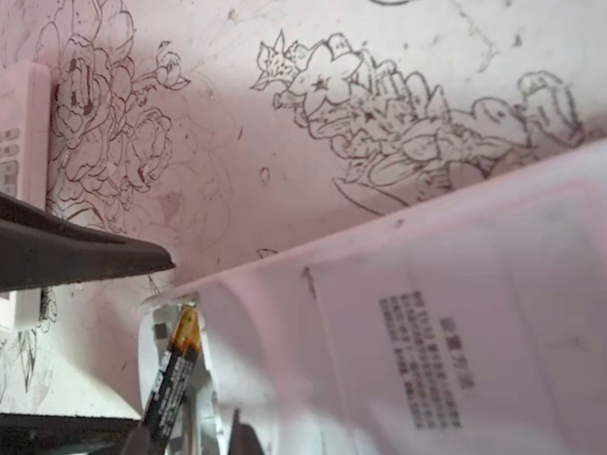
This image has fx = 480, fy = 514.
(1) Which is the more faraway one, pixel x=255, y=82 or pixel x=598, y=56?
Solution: Pixel x=255, y=82.
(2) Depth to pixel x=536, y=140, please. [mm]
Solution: Somewhere near 111 mm.
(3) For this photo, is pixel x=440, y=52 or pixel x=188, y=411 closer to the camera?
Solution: Pixel x=440, y=52, it seems.
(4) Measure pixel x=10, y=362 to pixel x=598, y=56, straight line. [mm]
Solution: My estimate is 282 mm.
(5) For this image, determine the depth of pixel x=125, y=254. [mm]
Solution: Looks like 141 mm.
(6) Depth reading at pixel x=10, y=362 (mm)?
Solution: About 248 mm.
